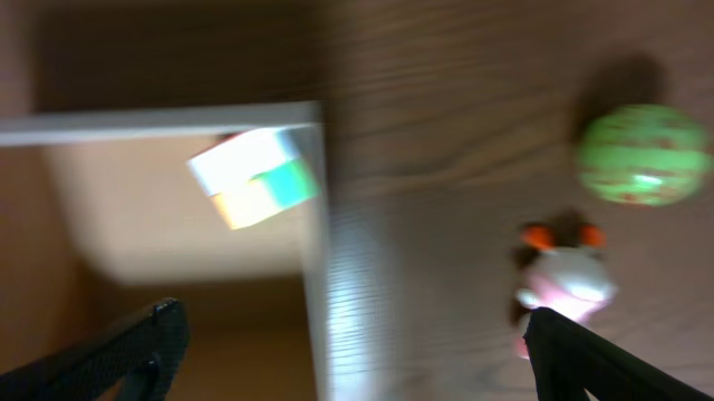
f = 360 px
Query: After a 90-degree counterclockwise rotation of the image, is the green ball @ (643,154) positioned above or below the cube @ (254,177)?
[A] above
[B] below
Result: A
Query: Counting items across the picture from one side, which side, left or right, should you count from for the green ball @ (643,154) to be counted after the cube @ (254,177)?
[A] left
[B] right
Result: A
